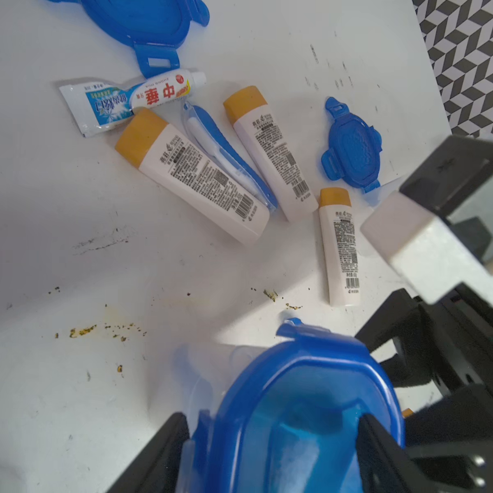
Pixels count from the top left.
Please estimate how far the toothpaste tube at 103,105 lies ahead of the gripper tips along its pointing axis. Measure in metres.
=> approximately 0.162 metres
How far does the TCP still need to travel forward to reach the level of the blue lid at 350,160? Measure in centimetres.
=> approximately 28.8 centimetres
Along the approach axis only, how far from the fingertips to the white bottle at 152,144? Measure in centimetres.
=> approximately 15.0 centimetres
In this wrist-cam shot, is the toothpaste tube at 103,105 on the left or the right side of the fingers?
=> left
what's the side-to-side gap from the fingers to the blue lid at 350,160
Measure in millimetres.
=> 107 millimetres right
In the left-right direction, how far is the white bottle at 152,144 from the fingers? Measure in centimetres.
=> 7.7 centimetres left
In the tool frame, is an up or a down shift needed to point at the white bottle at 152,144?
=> up
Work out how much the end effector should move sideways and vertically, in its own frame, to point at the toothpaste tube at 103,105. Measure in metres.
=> 0.113 metres left; 0.094 metres up
